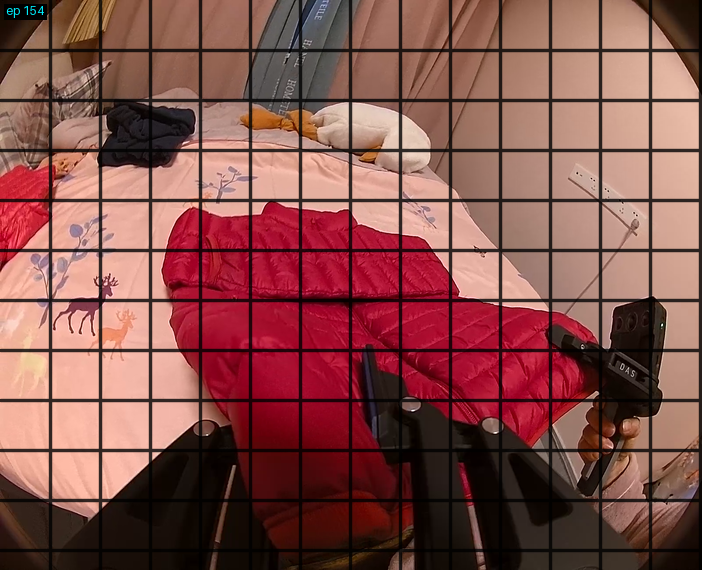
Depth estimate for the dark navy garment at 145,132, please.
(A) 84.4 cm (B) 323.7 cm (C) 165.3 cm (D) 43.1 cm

D

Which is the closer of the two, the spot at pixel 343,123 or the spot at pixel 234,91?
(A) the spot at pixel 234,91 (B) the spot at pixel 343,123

B

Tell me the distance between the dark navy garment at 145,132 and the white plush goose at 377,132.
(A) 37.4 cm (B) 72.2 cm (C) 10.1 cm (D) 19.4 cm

B

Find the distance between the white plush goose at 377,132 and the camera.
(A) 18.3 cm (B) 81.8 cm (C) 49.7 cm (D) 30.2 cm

B

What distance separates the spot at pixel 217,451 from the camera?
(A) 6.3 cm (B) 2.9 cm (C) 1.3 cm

A

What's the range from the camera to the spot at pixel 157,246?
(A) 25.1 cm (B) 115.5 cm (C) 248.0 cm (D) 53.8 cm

A

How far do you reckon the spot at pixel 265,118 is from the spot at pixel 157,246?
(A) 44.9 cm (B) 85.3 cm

B

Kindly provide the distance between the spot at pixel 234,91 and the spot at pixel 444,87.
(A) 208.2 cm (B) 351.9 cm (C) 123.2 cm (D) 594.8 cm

C

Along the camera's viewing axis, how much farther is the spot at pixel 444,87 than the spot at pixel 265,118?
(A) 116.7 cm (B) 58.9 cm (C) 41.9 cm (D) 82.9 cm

C

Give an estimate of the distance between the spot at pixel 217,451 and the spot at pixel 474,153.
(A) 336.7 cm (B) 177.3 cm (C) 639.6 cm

B

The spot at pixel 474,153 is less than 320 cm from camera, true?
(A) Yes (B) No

A

